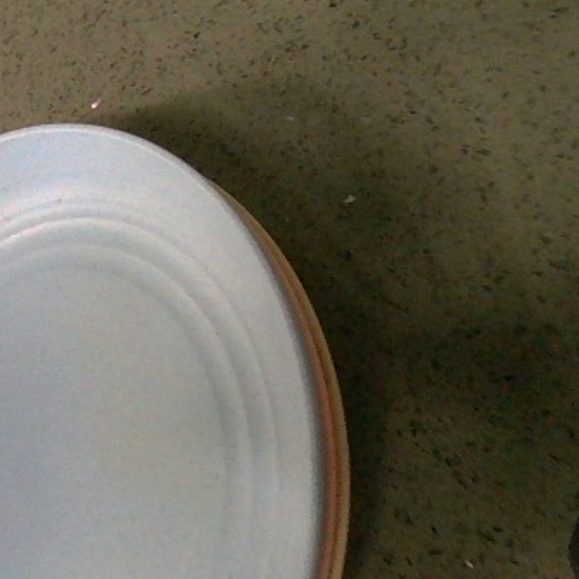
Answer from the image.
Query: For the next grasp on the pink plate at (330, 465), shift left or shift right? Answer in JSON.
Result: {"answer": "right"}
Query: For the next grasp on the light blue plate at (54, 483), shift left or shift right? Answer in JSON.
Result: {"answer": "left"}
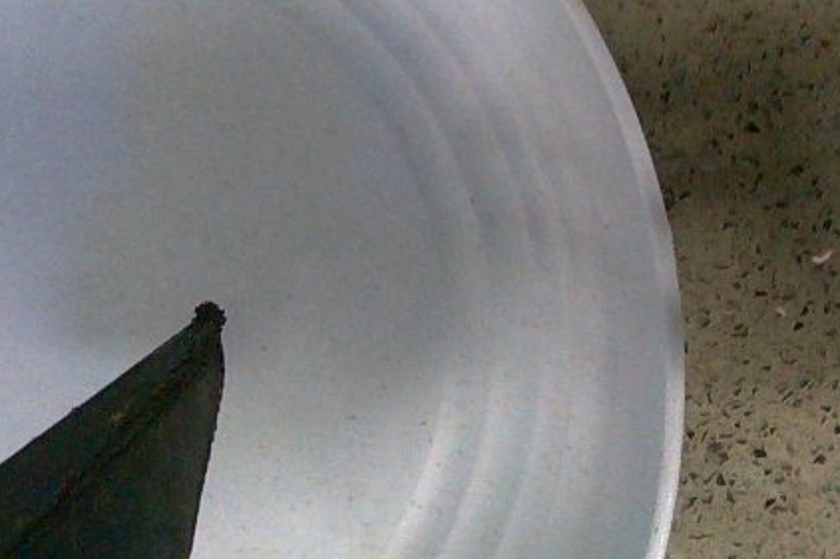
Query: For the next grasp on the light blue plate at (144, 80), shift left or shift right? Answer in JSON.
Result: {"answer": "left"}
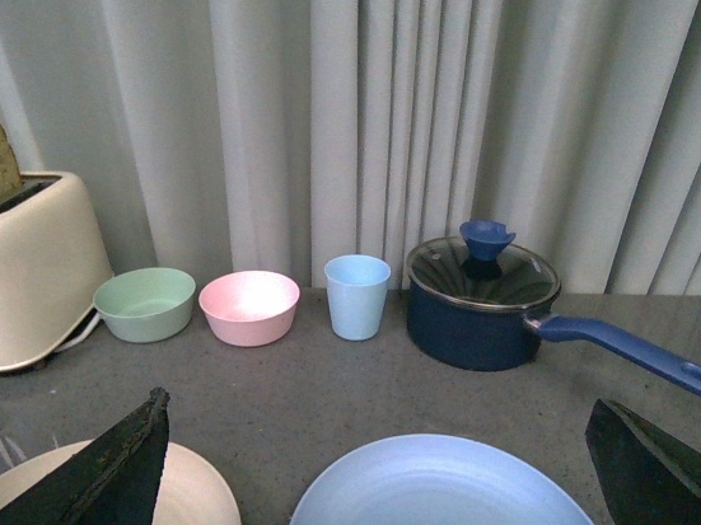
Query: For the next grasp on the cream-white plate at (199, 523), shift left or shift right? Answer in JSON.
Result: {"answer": "left"}
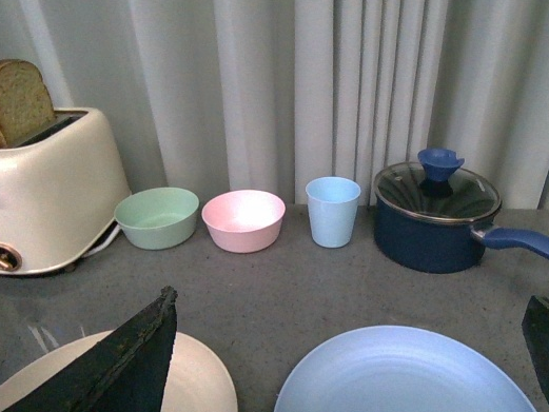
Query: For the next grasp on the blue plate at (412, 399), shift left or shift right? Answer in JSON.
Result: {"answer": "right"}
